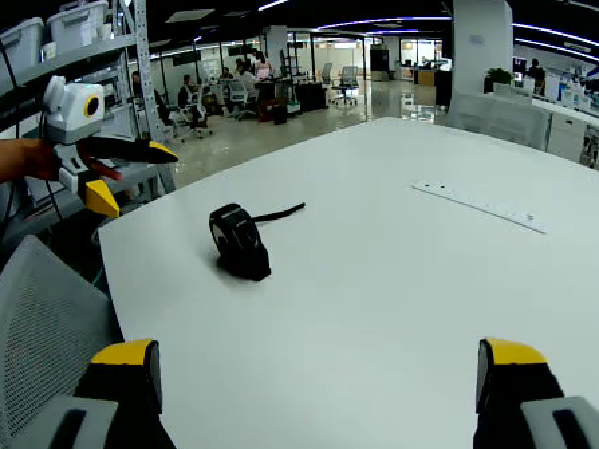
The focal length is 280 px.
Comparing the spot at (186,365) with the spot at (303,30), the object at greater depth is the spot at (303,30).
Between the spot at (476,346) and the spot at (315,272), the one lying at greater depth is the spot at (315,272).
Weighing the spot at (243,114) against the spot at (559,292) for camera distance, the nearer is the spot at (559,292).
